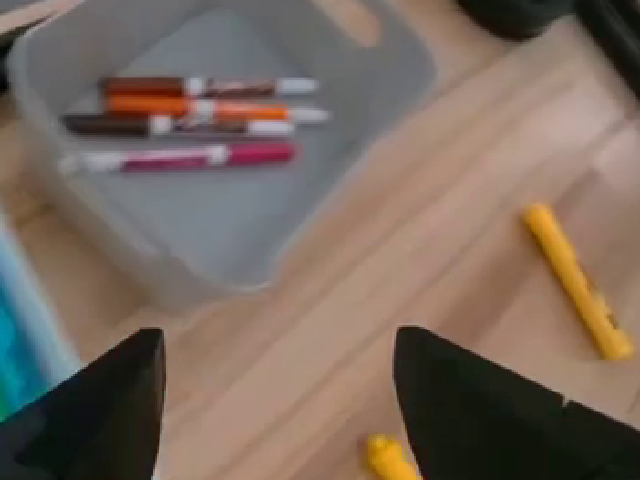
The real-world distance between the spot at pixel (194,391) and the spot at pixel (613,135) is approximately 441 millimeters.
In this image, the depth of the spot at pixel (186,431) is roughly 279 millimeters.
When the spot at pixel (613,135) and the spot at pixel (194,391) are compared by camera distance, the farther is the spot at pixel (613,135).
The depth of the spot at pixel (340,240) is 365 millimeters.
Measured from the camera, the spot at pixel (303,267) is 345 millimeters away.
